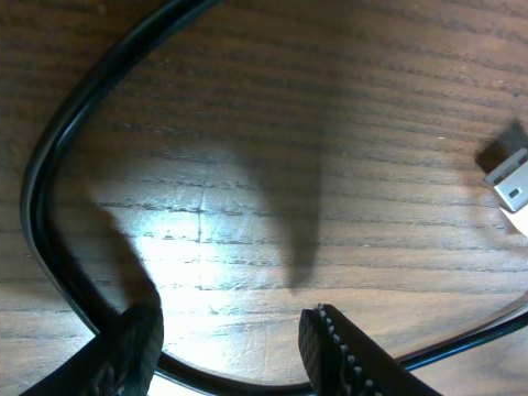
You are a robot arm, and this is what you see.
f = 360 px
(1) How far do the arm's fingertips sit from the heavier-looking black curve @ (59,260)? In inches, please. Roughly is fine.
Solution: 2 in.
